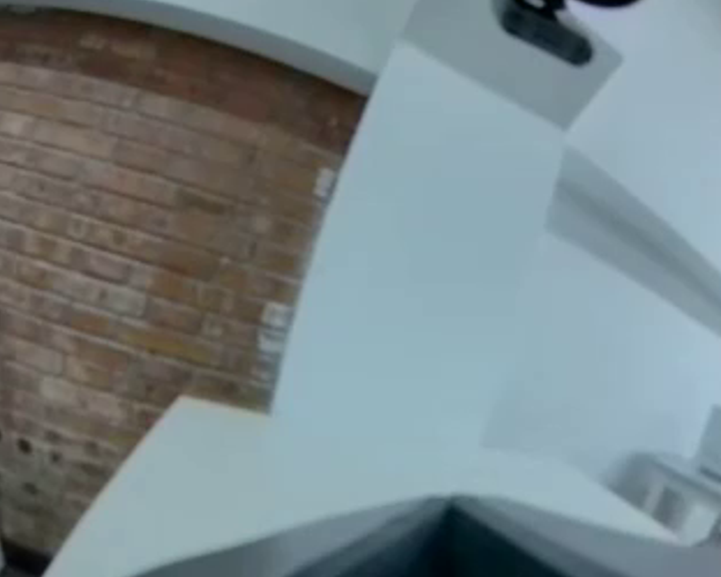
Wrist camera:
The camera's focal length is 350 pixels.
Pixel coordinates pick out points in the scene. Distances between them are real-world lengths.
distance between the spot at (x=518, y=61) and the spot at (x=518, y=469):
77.8cm
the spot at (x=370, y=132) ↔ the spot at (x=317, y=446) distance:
50.2cm
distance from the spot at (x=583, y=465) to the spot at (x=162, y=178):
138.8cm
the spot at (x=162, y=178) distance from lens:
68.2cm
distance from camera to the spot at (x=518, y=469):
55.8cm
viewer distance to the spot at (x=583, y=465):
89.7cm
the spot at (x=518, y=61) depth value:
54.7cm
